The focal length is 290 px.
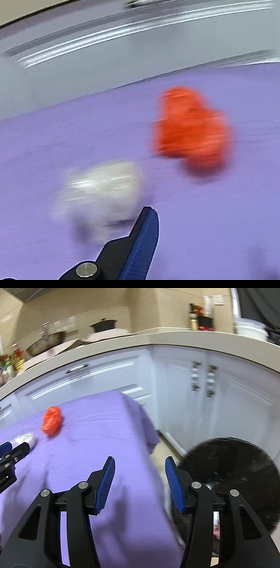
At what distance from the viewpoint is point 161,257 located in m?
0.178

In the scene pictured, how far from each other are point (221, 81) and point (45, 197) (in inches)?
9.59

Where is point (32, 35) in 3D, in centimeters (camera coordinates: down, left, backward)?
(-20.9, 23.4, -54.7)

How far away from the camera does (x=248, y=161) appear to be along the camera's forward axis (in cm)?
22.3

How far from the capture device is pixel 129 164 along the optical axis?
21.4cm

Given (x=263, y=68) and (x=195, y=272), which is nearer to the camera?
(x=195, y=272)

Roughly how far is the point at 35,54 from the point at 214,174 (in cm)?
50.0

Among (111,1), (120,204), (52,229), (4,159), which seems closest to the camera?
(120,204)

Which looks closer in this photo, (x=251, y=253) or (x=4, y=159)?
(x=251, y=253)

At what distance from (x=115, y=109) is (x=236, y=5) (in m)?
0.446

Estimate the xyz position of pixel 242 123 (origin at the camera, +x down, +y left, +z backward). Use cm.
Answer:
(-1.6, -9.8, -26.5)

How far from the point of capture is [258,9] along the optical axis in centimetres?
60.9

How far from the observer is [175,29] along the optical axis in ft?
1.978

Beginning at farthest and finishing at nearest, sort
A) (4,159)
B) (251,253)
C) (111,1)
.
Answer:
1. (111,1)
2. (4,159)
3. (251,253)

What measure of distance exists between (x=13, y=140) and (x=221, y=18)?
1.678ft

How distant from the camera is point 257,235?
0.550 feet

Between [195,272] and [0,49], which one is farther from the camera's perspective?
[0,49]

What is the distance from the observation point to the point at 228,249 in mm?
167

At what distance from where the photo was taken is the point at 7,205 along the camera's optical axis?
0.837 feet

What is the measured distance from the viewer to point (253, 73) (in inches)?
13.56

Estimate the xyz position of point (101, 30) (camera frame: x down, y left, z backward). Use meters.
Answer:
(-0.226, 0.090, -0.578)

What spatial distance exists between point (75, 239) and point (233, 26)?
0.599 metres
